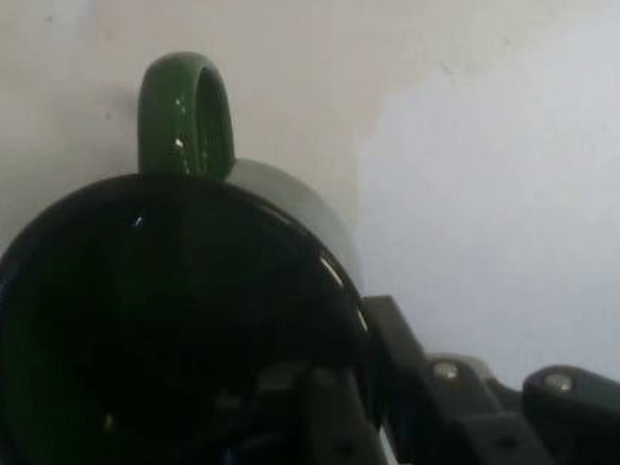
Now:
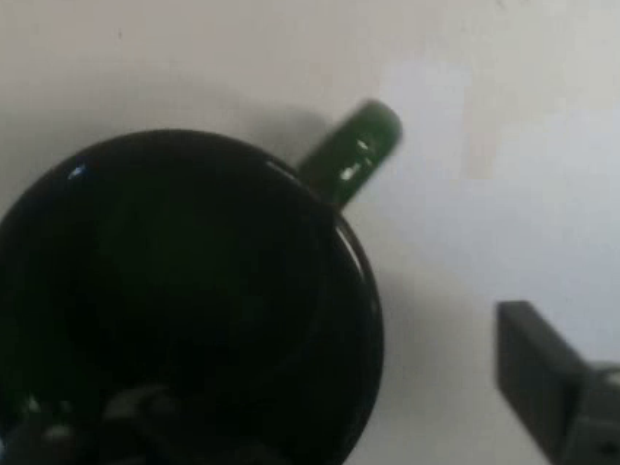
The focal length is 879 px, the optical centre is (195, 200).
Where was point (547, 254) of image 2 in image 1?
[510, 289]
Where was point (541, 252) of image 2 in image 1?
[505, 288]
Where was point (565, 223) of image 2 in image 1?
[523, 260]
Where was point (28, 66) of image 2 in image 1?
[25, 148]
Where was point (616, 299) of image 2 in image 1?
[577, 327]
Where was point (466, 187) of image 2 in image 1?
[430, 233]
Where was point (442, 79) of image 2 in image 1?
[400, 136]
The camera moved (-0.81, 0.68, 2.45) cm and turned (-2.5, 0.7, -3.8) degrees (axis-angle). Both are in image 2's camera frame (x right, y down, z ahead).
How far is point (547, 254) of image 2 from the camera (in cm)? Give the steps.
Match in image 1: (510, 289)
Lens distortion: small
With the camera's turn undone = (510, 289) rotated by (2.5, -0.7, 3.8) degrees = (491, 270)
Disparity in x = 491 - 547 = -56 px
Pixels from centre = 491 - 195 = 296 px
Depth = (focal length * move right - pixels from centre * move ahead) / disparity = (879 * (-0.81) - 296 * 2.45) / (-56) = (-711.99 - 725.2) / (-56) = -1437.19 / (-56) = 25.7 cm
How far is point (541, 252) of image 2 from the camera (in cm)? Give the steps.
Match in image 1: (505, 288)
Lens distortion: small
With the camera's turn undone = (505, 288) rotated by (2.5, -0.7, 3.8) degrees = (487, 269)
Disparity in x = 487 - 541 = -54 px
Pixels from centre = 487 - 195 = 292 px
Depth = (focal length * move right - pixels from centre * move ahead) / disparity = (879 * (-0.81) - 292 * 2.45) / (-54) = (-711.99 - 715.4) / (-54) = -1427.39 / (-54) = 26.4 cm
